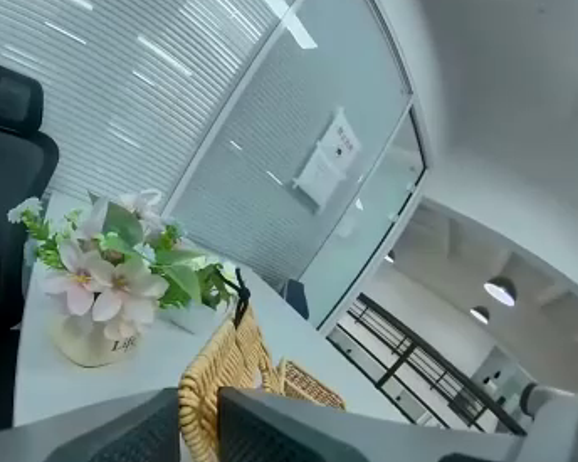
What is the depth value of the spot at pixel (x=131, y=125) in centimetres? Digits only.

70.5

Camera distance of the spot at pixel (x=200, y=447) in centimetres? Digits only.

8.6

What is the direct line distance between the spot at pixel (x=200, y=447) and the spot at pixel (x=328, y=283) in centimetres? Digits only.

216.9

Range to the spot at pixel (x=189, y=83) in centimetres? Digits only.

79.6

Depth reading at the spot at pixel (x=5, y=183) in centimetres? Digits only.

37.6

Give me the range from the camera to the spot at pixel (x=276, y=189). Give it in centimetres. Digits only.

129.7

